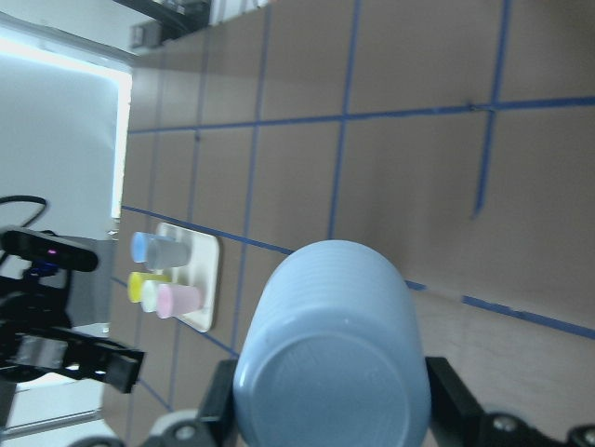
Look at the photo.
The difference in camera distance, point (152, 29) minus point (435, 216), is 28.5 inches.
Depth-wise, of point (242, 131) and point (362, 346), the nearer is point (362, 346).
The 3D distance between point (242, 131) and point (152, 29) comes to 24.9 inches.
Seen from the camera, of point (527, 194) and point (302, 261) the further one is point (527, 194).
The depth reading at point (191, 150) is 42.3 inches.
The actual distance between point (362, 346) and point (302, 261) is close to 2.1 inches.
